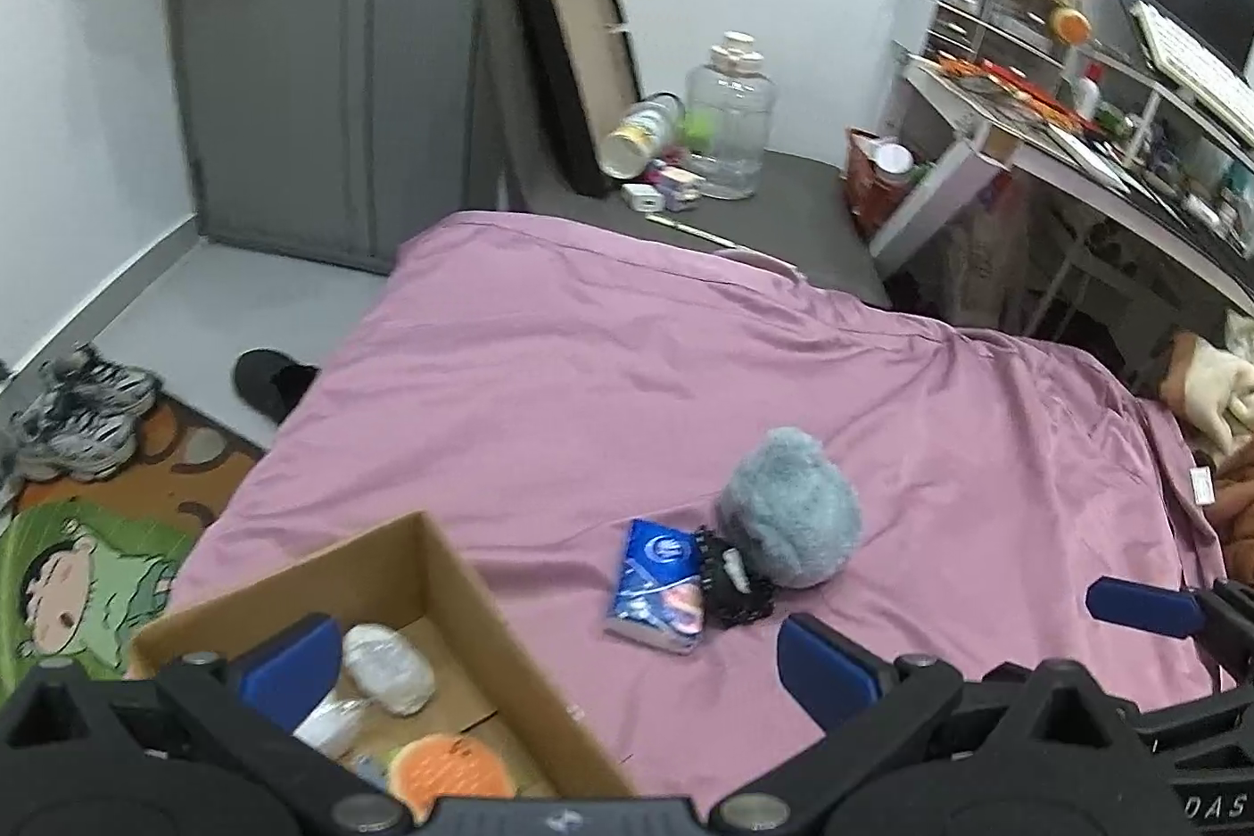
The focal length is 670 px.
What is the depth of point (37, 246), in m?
0.943
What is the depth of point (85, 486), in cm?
91.8
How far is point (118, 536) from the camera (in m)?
0.873
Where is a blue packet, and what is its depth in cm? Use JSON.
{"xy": [657, 608], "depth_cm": 36.5}
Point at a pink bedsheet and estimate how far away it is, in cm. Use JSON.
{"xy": [543, 383], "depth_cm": 49.2}
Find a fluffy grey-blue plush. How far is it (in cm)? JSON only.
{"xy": [786, 503], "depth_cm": 35.9}
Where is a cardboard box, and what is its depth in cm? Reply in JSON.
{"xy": [400, 575], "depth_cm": 32.7}
